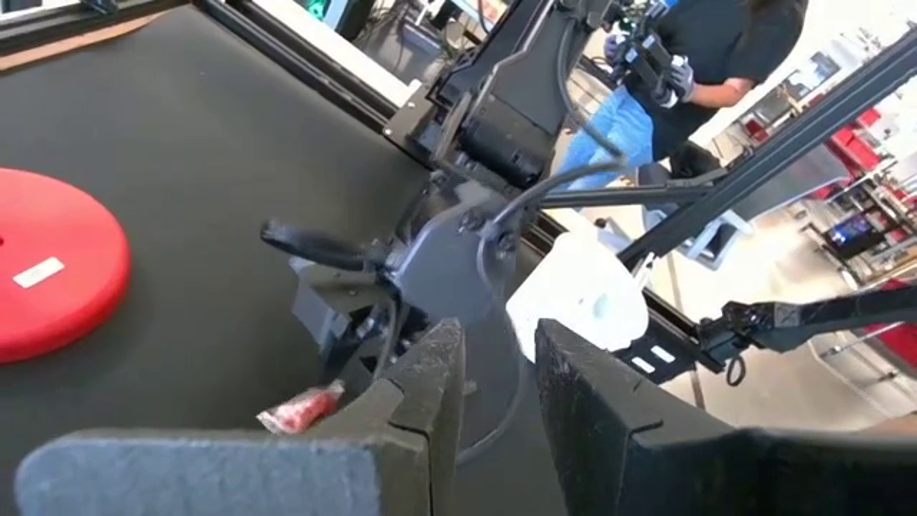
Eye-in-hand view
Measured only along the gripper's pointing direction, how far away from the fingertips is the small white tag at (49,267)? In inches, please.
7.8 inches

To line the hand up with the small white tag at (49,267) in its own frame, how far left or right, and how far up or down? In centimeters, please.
Left 29.4 centimeters, then down 5.6 centimeters

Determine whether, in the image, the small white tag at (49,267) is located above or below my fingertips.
Above

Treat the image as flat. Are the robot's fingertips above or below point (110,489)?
Above

